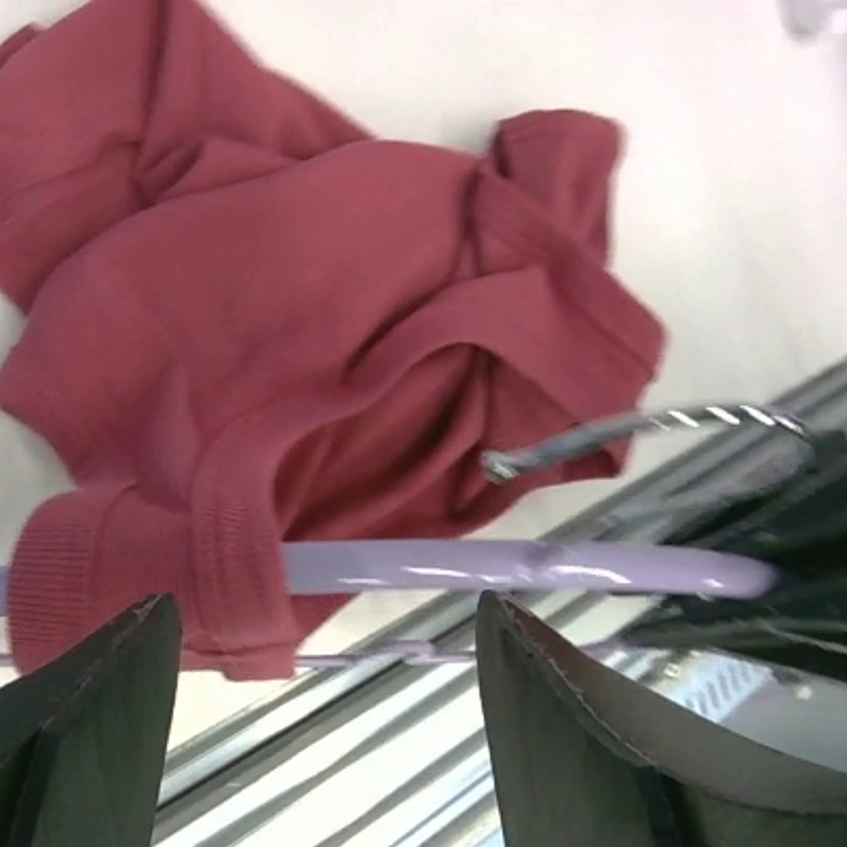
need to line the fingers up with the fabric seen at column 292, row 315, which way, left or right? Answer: left
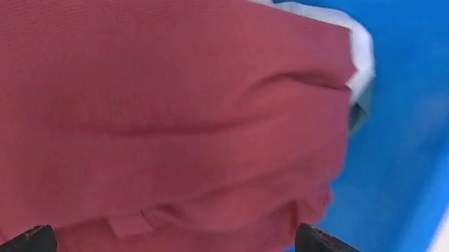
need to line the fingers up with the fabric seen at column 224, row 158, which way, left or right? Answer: right
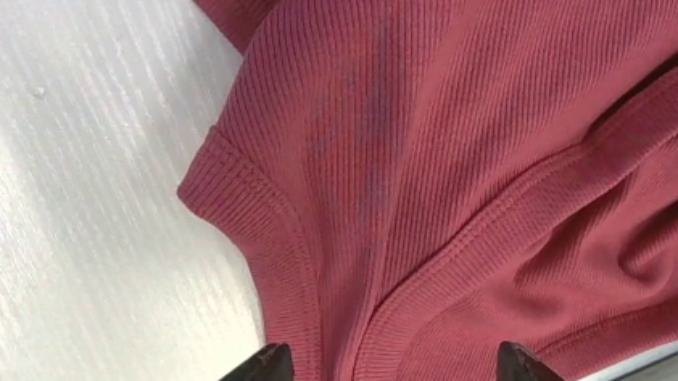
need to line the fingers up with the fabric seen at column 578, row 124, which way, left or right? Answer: right
